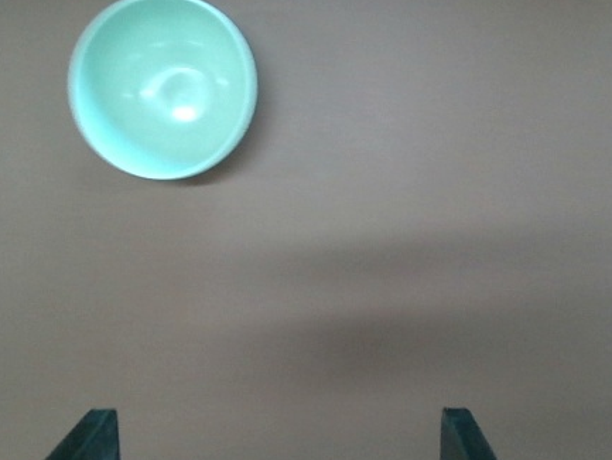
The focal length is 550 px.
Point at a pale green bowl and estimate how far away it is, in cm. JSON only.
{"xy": [161, 68], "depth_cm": 43.7}
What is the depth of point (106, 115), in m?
0.426
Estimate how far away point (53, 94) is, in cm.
45.9
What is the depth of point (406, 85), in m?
0.441
